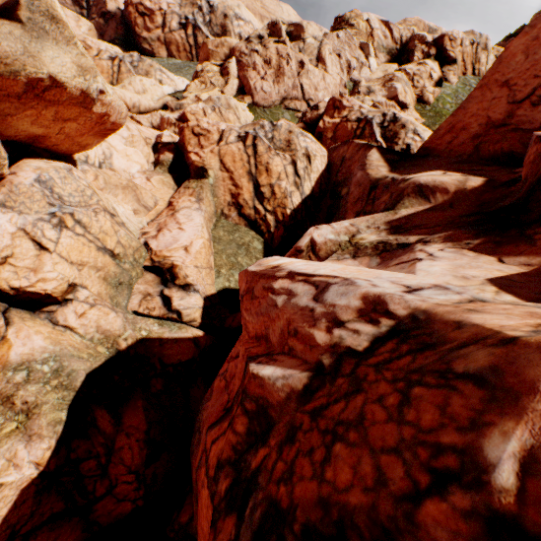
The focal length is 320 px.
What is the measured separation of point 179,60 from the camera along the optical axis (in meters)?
81.5

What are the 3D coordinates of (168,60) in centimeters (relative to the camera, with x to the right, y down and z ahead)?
(-2505, -5150, 7951)

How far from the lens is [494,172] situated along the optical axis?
15721mm

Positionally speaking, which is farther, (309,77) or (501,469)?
(309,77)

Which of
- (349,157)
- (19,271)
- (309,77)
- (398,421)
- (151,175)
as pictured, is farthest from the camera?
(309,77)

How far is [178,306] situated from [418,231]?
39.8 feet

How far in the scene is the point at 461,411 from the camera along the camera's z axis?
10.5 ft

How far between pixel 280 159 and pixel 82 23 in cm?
7372

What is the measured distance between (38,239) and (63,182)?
3384 millimetres

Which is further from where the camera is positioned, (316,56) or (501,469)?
(316,56)

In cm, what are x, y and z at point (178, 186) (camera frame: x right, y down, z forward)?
(-702, -643, 2468)

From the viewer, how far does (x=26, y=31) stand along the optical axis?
11.9m

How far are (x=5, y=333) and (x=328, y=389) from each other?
1234 cm

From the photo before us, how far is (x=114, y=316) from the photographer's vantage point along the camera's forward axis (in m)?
14.1

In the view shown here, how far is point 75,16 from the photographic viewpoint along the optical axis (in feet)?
223

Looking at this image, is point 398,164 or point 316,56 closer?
point 398,164

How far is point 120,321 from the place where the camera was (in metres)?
14.2

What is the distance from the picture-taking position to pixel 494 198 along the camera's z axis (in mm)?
13601

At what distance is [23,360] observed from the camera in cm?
1140

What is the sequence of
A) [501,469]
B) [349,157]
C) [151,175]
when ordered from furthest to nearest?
[349,157] → [151,175] → [501,469]

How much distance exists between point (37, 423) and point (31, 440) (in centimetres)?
52

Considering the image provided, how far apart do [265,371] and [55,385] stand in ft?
30.9

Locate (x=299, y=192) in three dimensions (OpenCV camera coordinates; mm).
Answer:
(2264, -6051, 24664)
